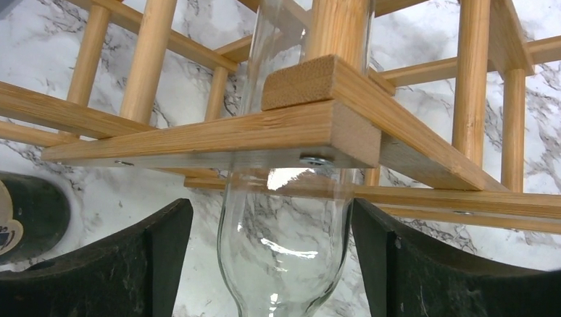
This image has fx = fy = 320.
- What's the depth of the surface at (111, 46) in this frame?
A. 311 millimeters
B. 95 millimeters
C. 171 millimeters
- A. 311 millimeters
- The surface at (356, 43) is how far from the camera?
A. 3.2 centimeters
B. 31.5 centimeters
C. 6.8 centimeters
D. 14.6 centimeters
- C. 6.8 centimeters
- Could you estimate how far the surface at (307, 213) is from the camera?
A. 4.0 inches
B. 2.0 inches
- A. 4.0 inches
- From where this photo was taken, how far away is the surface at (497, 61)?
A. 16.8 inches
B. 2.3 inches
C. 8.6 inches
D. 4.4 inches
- C. 8.6 inches
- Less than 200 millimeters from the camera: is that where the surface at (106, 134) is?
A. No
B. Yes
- B. Yes
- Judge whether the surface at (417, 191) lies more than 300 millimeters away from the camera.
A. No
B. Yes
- A. No
